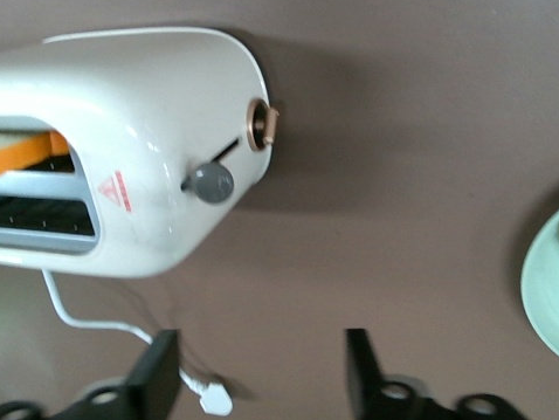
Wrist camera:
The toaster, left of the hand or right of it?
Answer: left
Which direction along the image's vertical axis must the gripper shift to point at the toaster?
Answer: up
